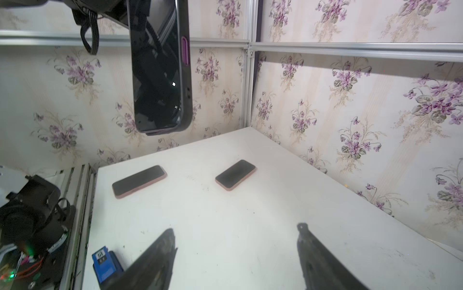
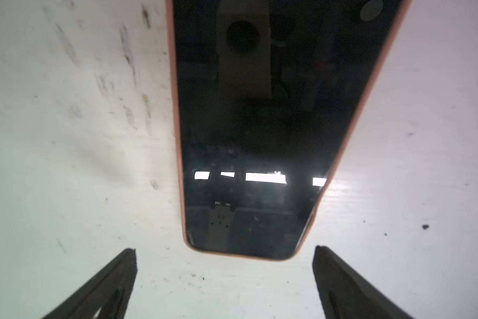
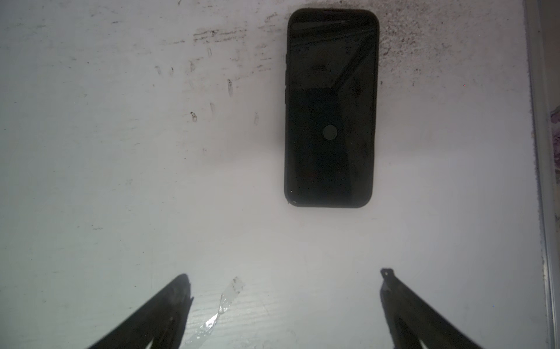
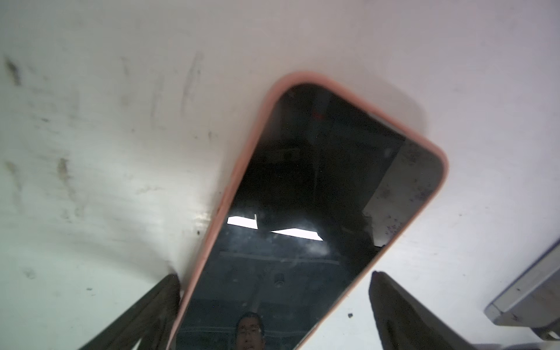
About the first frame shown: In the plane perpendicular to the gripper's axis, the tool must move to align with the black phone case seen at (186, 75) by 3.3 centimetres to the left and 7.6 centimetres up.
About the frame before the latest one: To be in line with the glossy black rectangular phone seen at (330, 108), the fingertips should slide 4.1 centimetres to the right.
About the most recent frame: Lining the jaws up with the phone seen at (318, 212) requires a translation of 1.9 centimetres to the right and 3.6 centimetres up.
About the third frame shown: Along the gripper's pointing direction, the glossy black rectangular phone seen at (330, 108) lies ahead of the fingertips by 10.7 centimetres.
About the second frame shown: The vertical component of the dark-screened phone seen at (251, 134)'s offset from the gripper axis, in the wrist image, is 5.7 centimetres up.
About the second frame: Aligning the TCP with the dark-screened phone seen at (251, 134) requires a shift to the right.
